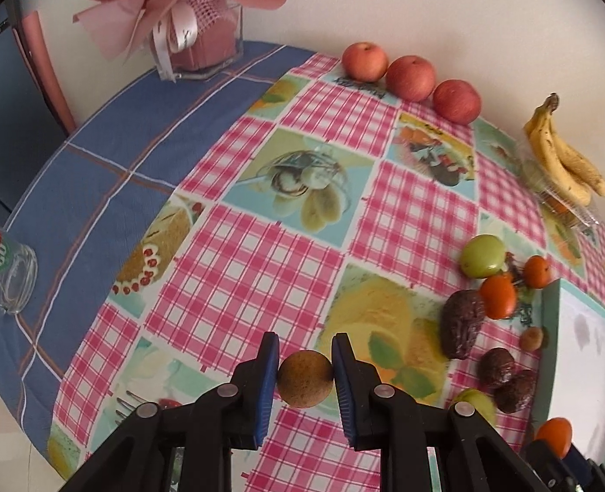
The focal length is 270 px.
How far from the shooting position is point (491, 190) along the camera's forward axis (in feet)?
0.89

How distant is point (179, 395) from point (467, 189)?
35.0cm

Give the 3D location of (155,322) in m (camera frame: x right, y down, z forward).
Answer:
(-0.115, 0.058, 0.180)

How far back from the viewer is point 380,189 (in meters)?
0.26

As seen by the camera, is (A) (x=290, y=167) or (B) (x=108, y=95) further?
(B) (x=108, y=95)

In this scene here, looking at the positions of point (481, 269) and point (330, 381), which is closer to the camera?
point (330, 381)

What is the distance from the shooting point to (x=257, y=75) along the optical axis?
35.1cm

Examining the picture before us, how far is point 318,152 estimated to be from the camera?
271 mm

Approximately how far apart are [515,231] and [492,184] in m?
0.07

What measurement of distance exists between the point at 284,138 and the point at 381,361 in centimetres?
23.9

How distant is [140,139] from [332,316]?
30.7 centimetres

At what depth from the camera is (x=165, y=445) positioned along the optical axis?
0.183 feet

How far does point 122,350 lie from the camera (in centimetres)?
16.6

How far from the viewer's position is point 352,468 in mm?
140

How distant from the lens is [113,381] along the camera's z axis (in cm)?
15.0

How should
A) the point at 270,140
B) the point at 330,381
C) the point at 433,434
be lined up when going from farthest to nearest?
the point at 270,140, the point at 330,381, the point at 433,434

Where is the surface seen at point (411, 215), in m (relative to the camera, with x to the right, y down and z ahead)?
(0.106, -0.031, 0.244)
